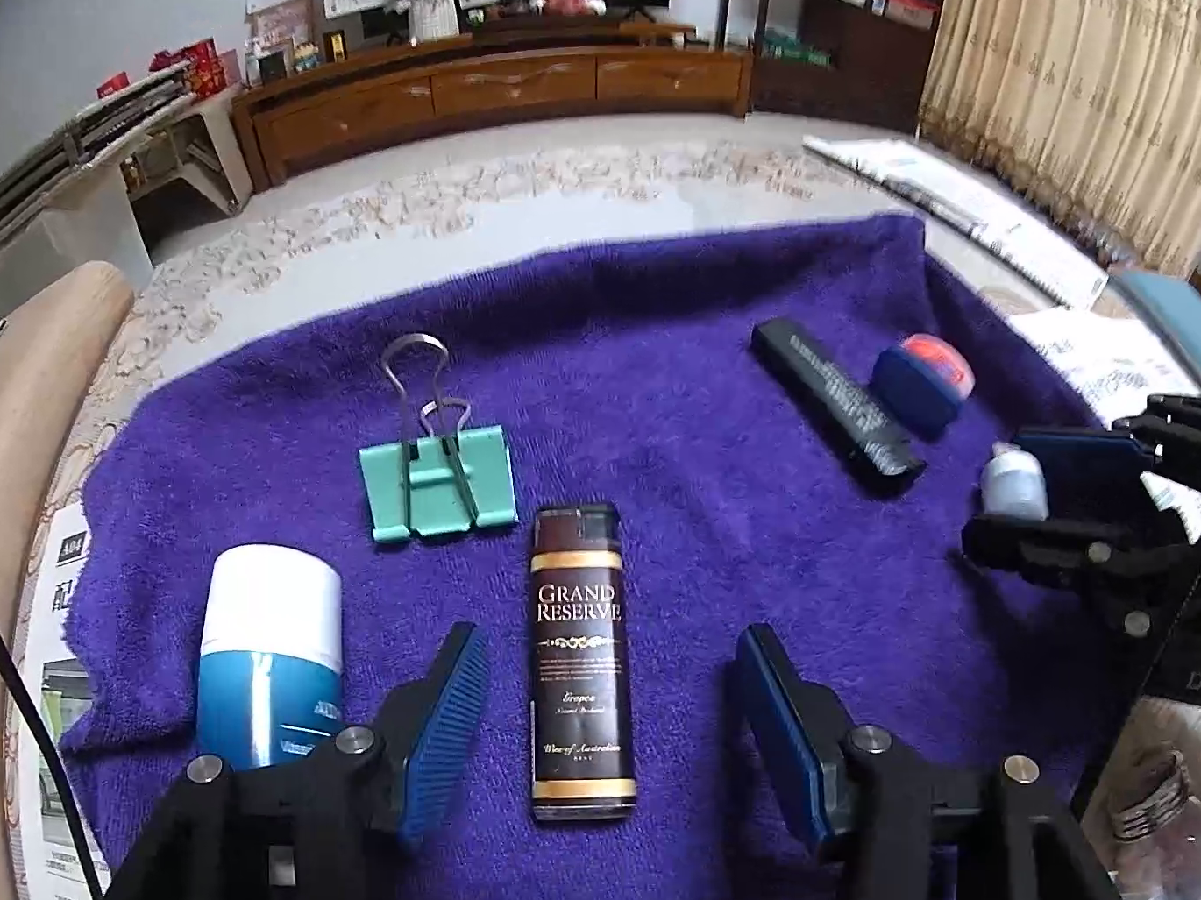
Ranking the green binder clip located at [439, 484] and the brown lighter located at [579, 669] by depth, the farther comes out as the green binder clip.
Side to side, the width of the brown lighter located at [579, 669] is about 2.2 centimeters.
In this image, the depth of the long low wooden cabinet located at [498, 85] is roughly 135.7 centimeters.
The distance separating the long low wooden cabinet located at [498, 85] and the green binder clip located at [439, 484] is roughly 184.8 centimeters.
